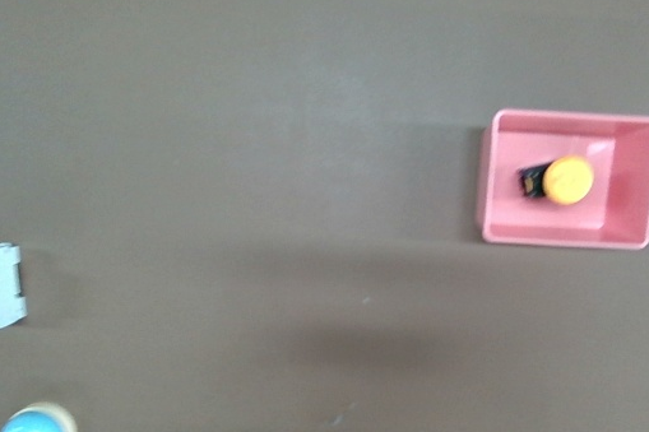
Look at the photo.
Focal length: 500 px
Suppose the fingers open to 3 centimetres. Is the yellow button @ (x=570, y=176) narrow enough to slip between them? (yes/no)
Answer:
no
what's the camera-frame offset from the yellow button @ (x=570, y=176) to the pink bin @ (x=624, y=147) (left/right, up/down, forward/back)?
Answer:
7.4 centimetres right, 3.9 centimetres up, 5.6 centimetres forward
